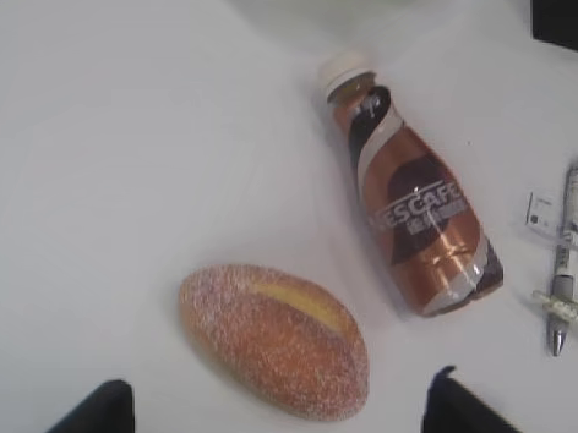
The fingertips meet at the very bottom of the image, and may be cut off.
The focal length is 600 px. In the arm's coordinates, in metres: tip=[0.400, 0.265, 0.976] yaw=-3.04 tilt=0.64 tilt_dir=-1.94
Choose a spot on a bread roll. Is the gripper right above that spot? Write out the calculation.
Bread roll: at (276, 339)
Going straight down, the gripper lands at: (145, 395)
Error right in the image ≈ 0.051 m
Error up in the image ≈ 0.028 m
Image right, in the arm's axes = (cos(yaw), sin(yaw)) = (cos(-3.04), sin(-3.04)) = (-0.995, -0.101)
Image up, in the arm's axes = (-sin(yaw), cos(yaw)) = (0.101, -0.995)
Move = error right * image right + error up * image up = 0.051 * (-0.995, -0.101) + 0.028 * (0.101, -0.995) = (-0.048, -0.033) m
New position = tip + move = (0.400, 0.265) + (-0.048, -0.033) = (0.352, 0.232) m
Length of the move = sqrt((-0.048)^2 + (-0.033)^2) = 0.058 m
Lined up (within 0.02 m)? 0.058 >= 0.02, so no
